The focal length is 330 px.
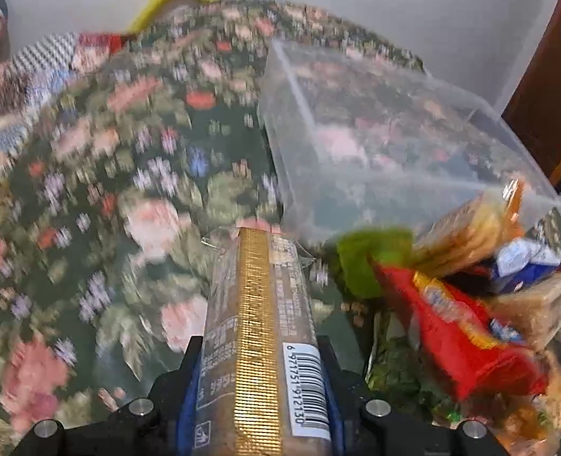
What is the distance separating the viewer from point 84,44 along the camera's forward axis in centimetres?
71.4

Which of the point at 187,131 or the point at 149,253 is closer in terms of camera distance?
the point at 149,253

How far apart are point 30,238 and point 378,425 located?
27.7 cm

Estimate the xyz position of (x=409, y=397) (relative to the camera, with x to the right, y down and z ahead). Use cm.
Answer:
(7.2, 9.0, 15.2)

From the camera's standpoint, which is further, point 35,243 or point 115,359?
point 35,243

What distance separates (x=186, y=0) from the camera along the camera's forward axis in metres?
1.17

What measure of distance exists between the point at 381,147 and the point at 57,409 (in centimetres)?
33.4

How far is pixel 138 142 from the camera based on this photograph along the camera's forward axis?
0.793 ft

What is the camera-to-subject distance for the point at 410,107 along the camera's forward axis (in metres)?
0.31

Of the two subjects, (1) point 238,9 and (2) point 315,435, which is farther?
(1) point 238,9

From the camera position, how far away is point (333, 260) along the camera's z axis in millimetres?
218

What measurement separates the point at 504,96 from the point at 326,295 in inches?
98.48

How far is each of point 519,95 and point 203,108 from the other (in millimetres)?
2377

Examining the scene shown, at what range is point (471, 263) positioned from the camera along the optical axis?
0.17m

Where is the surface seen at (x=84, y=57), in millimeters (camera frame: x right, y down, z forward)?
(-543, -505, 721)

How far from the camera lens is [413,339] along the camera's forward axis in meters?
0.12

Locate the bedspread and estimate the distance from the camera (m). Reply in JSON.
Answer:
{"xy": [58, 258], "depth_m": 0.188}

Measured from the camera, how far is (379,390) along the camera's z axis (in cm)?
15.0
